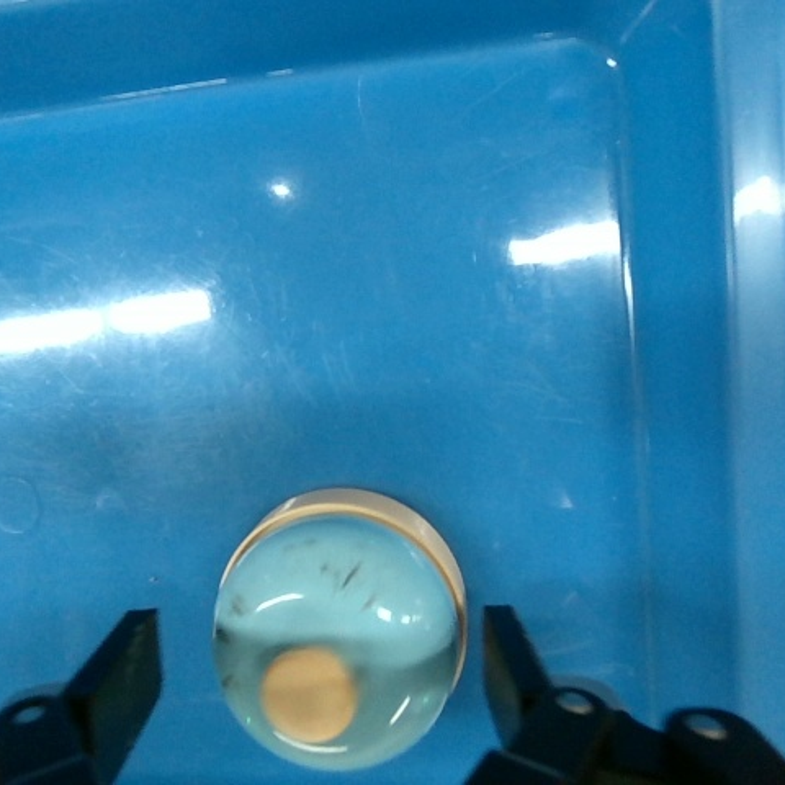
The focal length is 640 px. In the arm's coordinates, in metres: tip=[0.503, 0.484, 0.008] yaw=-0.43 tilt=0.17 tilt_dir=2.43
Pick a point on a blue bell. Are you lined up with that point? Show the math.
Blue bell: at (339, 646)
Going straight down, the gripper lands at: (320, 625)
Error right in the picture ≈ 0.010 m
Error up in the picture ≈ 0.009 m, ignoring height (the point only appears below the landing spot because of the viewpoint)
Picture right, in the arm's axes = (cos(yaw), sin(yaw)) = (cos(-0.43), sin(-0.43)) = (0.909, -0.417)
Picture up, in the arm's axes = (-sin(yaw), cos(yaw)) = (0.417, 0.909)
Move = error right × picture right + error up × picture up = 0.010 × (0.909, -0.417) + 0.009 × (0.417, 0.909) = (0.013, 0.004) m
Target = tip + move = (0.503, 0.484) + (0.013, 0.004) = (0.516, 0.488) m
Length of the move = √(0.013² + 0.004²) = 0.014 m
Lined up (within 0.02 m)? 0.014 < 0.02, so yes
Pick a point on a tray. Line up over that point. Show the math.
Tray: at (326, 246)
Going straight down, the gripper lands at: (320, 625)
Error right in the picture ≈ 0.002 m
Error up in the picture ≈ 0.099 m
Picture right, in the arm's axes = (cos(yaw), sin(yaw)) = (cos(-0.43), sin(-0.43)) = (0.909, -0.417)
Picture up, in the arm's axes = (-sin(yaw), cos(yaw)) = (0.417, 0.909)
Move = error right × picture right + error up × picture up = 0.002 × (0.909, -0.417) + 0.099 × (0.417, 0.909) = (0.043, 0.089) m
Target = tip + move = (0.503, 0.484) + (0.043, 0.089) = (0.546, 0.573) m
Length of the move = √(0.043² + 0.089²) = 0.099 m
Lined up before the move (within 0.02 m)? 0.099 ≥ 0.02, so no
